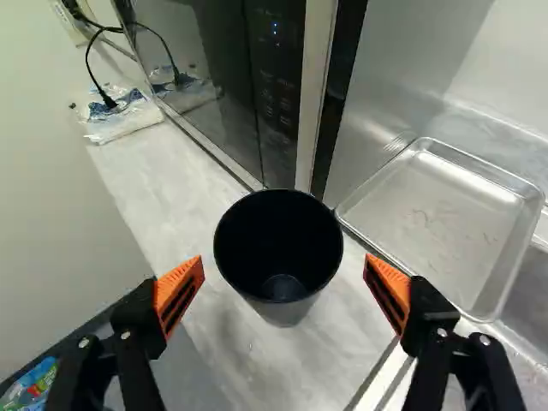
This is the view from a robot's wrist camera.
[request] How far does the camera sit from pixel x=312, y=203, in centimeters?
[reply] about 15.9 centimeters
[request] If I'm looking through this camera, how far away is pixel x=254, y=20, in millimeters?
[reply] about 148 millimeters
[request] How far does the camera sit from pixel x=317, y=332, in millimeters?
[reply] about 245 millimeters
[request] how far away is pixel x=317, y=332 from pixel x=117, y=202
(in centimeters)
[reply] about 40.8 centimeters
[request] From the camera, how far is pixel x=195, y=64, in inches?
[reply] about 10.0 inches
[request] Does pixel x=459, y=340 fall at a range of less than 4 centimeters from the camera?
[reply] no
